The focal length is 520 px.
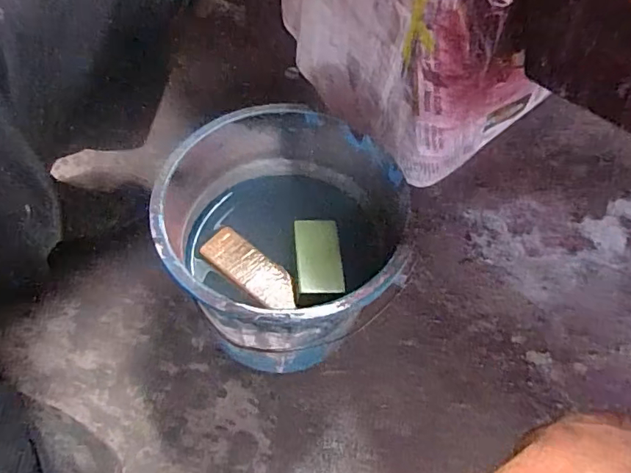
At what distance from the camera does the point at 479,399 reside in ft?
2.165

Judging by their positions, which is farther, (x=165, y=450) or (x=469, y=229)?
(x=469, y=229)

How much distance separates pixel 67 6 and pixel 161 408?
0.445 metres

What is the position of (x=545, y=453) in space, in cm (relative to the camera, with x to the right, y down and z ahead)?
(12.4, 11.7, 28.8)

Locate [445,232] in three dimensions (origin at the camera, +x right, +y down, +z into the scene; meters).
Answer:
(0.198, -0.006, 0.805)

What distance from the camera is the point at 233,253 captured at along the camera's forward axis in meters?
0.594

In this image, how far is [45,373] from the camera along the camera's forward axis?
0.609 metres

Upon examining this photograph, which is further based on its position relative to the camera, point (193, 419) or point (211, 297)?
point (193, 419)

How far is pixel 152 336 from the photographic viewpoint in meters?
0.652

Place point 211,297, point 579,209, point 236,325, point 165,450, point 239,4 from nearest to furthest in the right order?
1. point 211,297
2. point 236,325
3. point 165,450
4. point 579,209
5. point 239,4

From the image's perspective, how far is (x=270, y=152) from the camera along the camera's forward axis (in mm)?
632

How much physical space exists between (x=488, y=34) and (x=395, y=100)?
0.614ft

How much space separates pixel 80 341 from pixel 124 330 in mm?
55

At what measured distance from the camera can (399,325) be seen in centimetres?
71.0

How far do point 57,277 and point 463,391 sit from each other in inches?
21.54

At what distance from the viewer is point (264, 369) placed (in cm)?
64.2

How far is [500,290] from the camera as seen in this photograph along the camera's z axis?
2.478ft

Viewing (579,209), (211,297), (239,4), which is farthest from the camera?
(239,4)

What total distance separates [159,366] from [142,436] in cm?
8.4

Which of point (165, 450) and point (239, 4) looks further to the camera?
point (239, 4)

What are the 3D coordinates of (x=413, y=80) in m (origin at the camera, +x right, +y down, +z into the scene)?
(0.122, -0.197, 0.659)

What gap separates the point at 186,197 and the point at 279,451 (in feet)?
1.015

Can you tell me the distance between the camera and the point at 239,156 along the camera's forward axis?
2.003 ft
